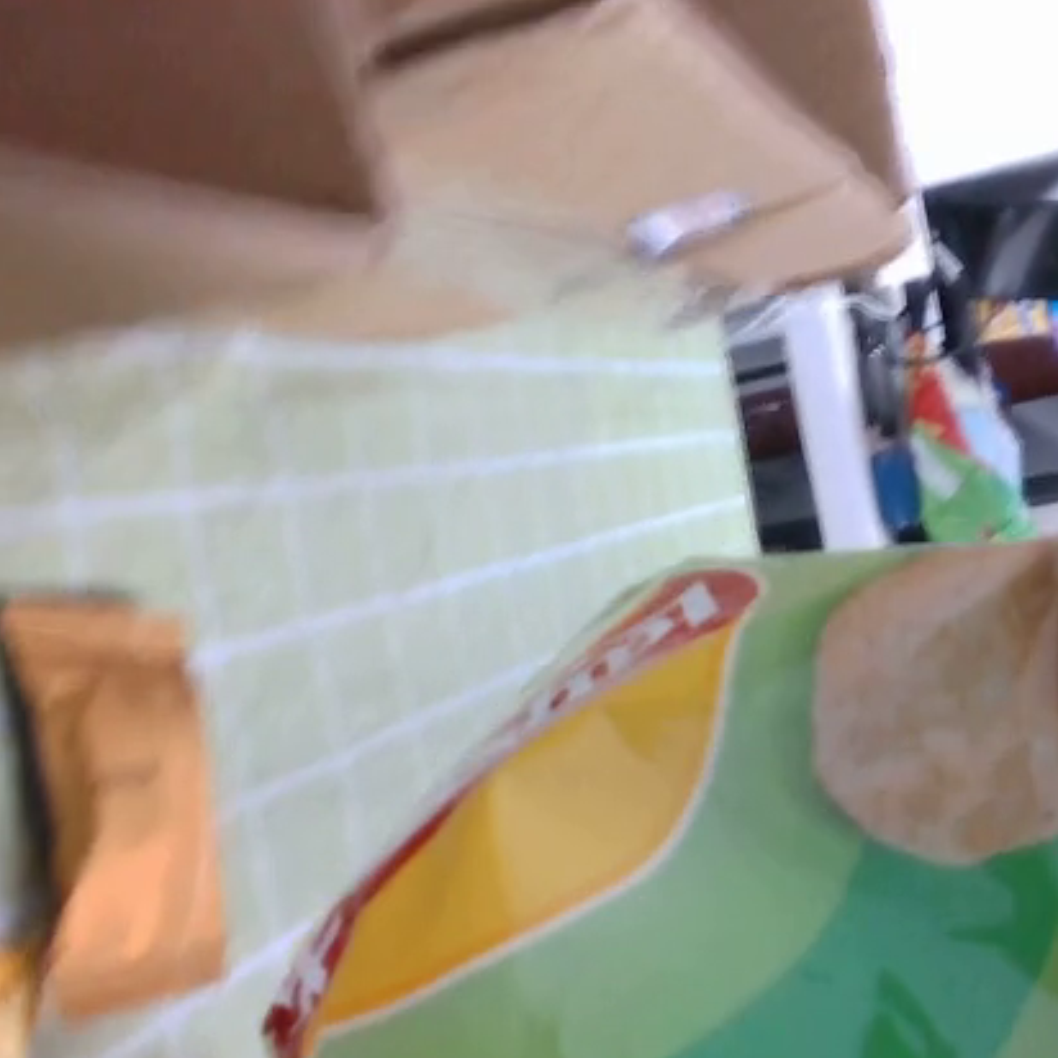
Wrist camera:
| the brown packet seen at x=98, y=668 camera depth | 40 cm. |
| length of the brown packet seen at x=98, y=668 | 11 cm. |
